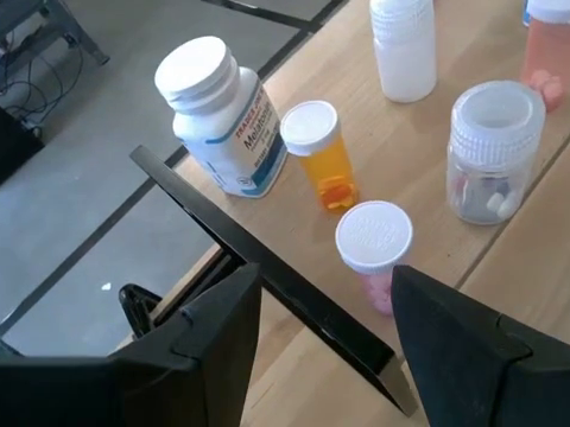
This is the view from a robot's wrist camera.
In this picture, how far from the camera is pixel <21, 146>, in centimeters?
Its depth is about 237cm.
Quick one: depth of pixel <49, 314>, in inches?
Roughly 66in.
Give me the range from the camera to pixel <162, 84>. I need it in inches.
I'd say 7in.
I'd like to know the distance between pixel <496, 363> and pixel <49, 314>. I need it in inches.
Estimated: 78in.
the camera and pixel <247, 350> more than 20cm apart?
no
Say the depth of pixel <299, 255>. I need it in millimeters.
208mm, roughly.
